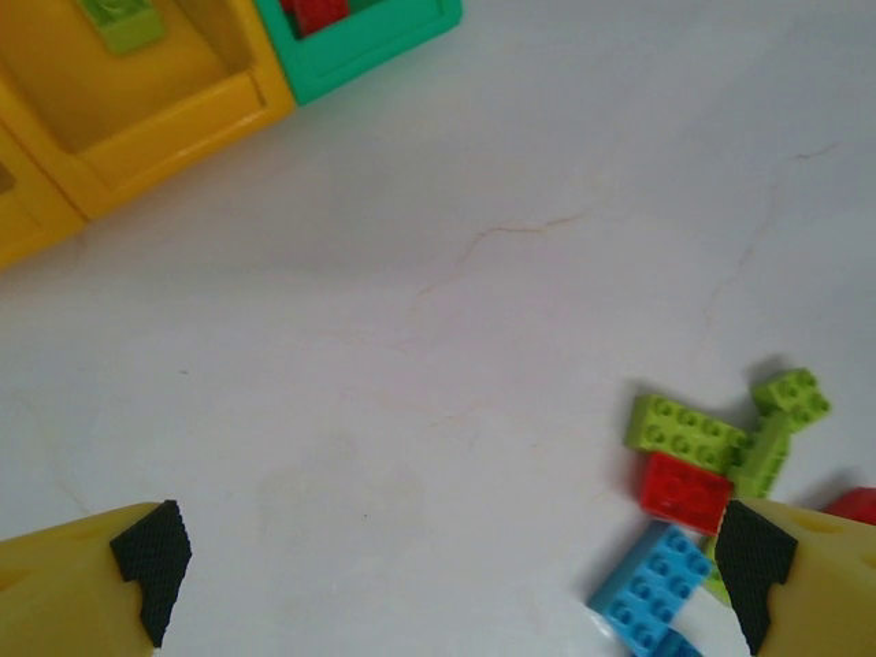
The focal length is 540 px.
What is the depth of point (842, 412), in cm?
34.9
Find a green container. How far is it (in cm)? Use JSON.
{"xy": [381, 28], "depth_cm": 29.9}
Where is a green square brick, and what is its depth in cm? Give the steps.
Location: (791, 393)
Opposite edges: (778, 376), (804, 425)
Size in pixels = √((804 - 778)² + (425 - 376)²) = 55 px
Actual size ≈ 3.2 cm
Distance = focal length · actual size / size in pixels = 540 · 3.2 / 55 = 31.4 cm
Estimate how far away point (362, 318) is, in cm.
30.1
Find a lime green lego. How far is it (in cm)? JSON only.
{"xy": [129, 26], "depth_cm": 28.9}
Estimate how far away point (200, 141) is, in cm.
27.0
